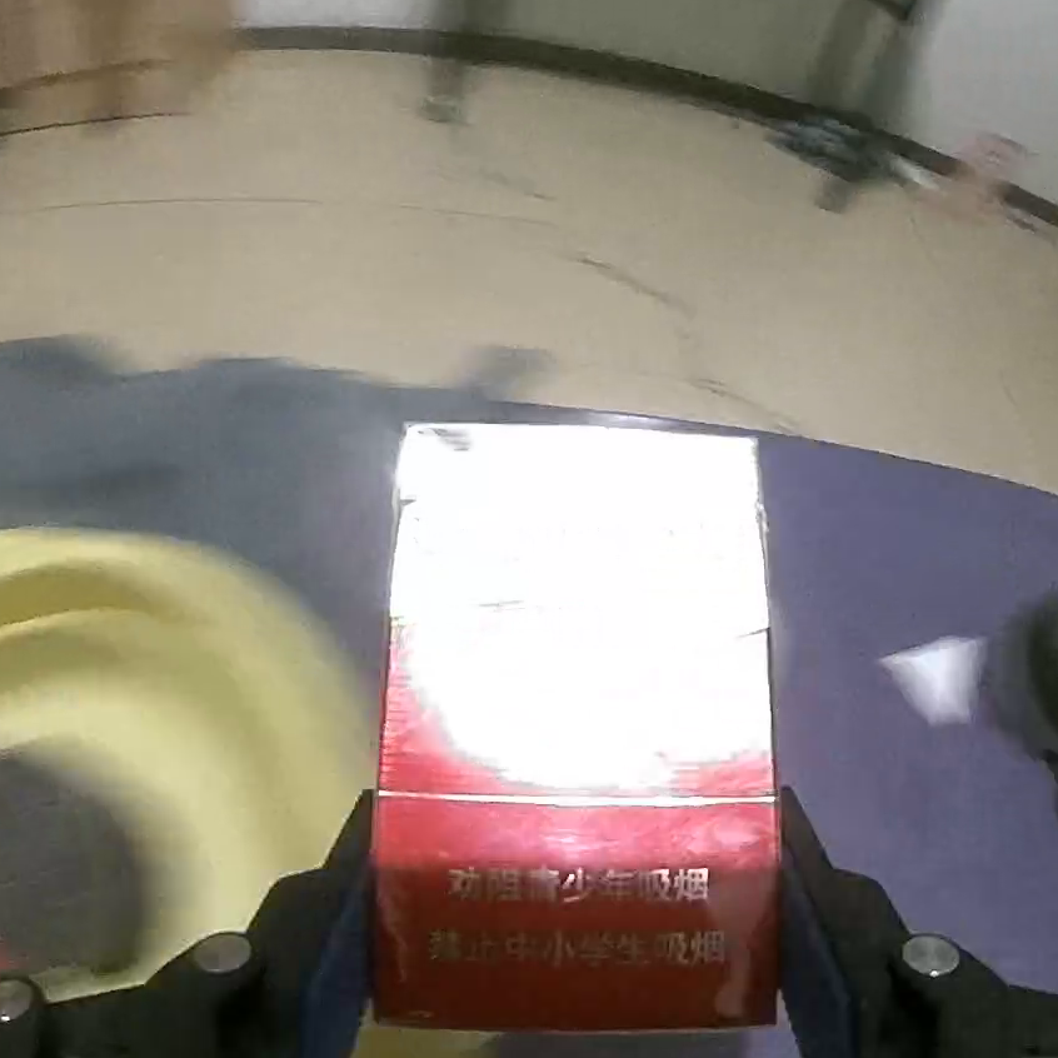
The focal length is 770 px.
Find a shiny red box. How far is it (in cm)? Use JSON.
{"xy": [575, 836], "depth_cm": 9.7}
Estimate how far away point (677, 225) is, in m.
1.273
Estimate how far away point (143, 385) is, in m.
0.272
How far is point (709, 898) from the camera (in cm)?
9.5
